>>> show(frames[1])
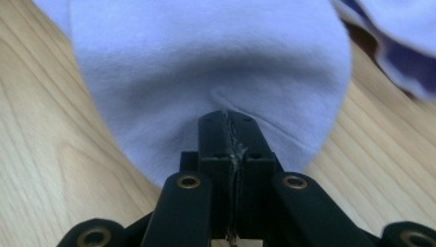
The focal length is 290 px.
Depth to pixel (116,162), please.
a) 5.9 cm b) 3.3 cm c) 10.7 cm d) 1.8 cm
c
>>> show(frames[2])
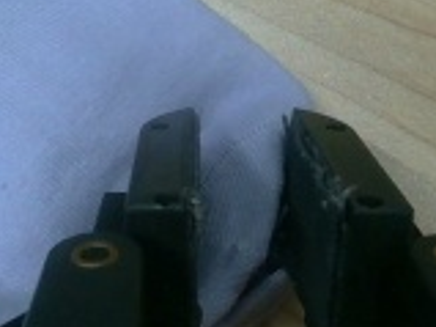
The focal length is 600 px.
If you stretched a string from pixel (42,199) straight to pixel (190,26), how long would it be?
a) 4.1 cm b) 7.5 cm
a
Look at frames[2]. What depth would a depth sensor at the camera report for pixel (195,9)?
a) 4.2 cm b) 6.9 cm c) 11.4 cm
c
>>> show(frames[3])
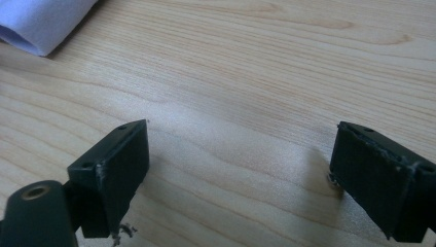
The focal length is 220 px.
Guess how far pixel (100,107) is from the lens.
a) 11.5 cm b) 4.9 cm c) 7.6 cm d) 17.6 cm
a
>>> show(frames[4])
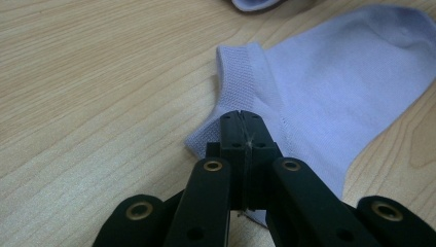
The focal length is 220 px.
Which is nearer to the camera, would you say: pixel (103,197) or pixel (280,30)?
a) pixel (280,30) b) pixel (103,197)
b
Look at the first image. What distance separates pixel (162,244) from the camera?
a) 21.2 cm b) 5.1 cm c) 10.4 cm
b
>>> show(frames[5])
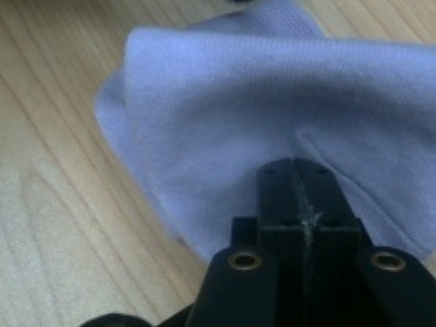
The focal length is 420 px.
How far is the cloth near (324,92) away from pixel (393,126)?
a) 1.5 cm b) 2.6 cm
a
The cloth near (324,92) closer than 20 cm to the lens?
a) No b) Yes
b
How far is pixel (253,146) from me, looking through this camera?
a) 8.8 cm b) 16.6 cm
a
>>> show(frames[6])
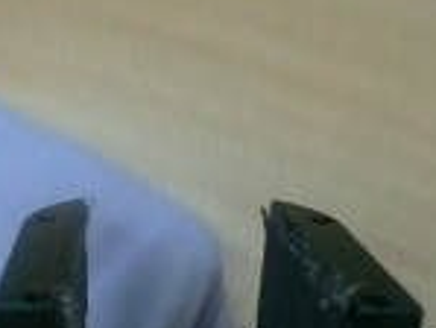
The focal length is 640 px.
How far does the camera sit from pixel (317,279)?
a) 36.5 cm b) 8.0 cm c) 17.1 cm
b
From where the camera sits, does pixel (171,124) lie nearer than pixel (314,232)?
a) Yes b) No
b
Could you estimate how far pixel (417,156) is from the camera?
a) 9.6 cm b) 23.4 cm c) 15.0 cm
c
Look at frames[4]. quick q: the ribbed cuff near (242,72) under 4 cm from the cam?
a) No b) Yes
a
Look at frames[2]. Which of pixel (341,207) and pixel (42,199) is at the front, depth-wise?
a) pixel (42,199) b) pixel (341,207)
b
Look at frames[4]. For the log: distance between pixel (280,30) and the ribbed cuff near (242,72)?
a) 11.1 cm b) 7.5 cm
b
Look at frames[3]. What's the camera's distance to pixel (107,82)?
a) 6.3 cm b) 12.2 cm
b
